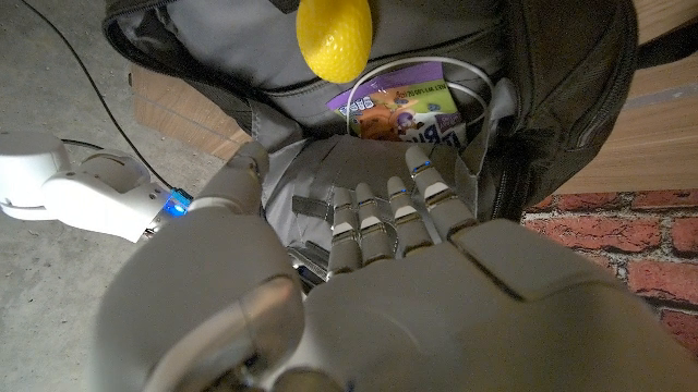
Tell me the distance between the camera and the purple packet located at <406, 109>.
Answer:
28.6 centimetres.
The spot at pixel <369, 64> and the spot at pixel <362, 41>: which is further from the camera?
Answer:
The spot at pixel <369, 64>.
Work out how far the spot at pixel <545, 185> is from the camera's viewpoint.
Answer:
28.2 centimetres.
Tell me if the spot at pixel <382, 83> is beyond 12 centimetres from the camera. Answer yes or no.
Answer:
Yes.
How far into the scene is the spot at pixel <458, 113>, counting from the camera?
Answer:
26.4 centimetres.
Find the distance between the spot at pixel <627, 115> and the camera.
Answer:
29.1 centimetres.
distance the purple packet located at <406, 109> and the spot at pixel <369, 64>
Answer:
6.6 centimetres.
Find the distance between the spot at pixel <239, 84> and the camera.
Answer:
28.9 centimetres.
